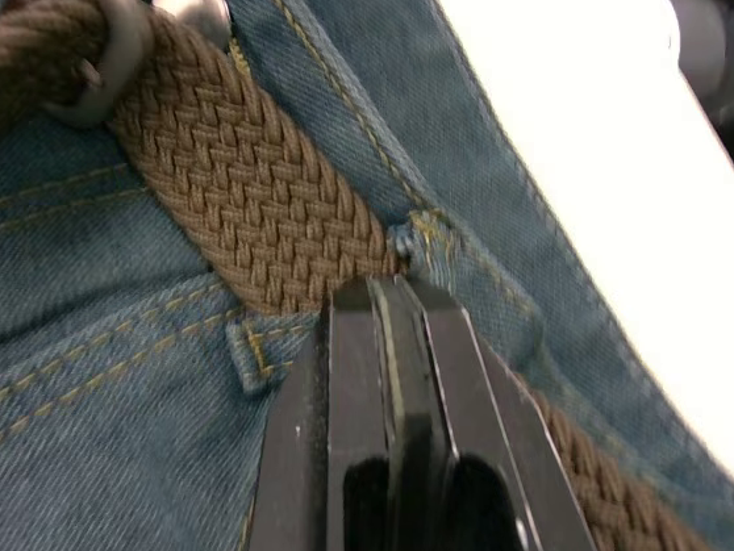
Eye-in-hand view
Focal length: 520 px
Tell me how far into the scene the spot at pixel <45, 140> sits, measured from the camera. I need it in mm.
87
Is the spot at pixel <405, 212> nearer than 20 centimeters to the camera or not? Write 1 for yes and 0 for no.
1
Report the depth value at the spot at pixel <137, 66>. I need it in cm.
8.5
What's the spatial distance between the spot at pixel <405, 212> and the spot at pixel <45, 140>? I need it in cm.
6.4
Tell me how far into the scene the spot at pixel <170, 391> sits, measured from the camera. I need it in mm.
86
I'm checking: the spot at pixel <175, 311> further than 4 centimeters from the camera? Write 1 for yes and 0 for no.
1
